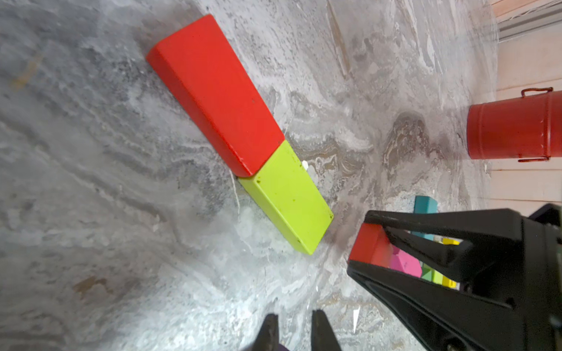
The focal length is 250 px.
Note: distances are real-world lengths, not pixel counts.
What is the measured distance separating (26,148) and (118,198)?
29 mm

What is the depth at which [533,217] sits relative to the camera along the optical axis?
0.455ft

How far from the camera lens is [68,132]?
88mm

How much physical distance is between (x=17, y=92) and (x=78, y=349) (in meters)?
0.082

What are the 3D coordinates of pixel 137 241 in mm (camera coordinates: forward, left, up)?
(101, 57, -25)

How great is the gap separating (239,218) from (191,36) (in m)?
0.079

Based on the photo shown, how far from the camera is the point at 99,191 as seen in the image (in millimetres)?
94

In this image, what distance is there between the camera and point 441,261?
15.0 centimetres

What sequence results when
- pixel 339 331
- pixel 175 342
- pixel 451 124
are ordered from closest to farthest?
pixel 175 342
pixel 339 331
pixel 451 124

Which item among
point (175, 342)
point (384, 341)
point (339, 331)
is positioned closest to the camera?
point (175, 342)

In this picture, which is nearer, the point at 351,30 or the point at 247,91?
the point at 247,91

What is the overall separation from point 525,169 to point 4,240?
828 mm

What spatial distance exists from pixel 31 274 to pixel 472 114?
1.698 ft

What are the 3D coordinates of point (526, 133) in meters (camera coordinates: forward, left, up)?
(0.340, -0.357, 0.057)

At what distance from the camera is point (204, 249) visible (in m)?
0.118

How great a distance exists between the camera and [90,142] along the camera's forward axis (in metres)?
0.092

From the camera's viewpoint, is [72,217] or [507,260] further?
[507,260]

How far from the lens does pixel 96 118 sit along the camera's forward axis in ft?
0.306

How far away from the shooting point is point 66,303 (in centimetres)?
8.8

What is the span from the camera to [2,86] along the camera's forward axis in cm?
7.9

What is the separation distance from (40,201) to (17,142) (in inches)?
0.71

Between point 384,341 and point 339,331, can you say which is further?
point 384,341

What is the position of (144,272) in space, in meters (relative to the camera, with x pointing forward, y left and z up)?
(0.103, 0.055, -0.037)
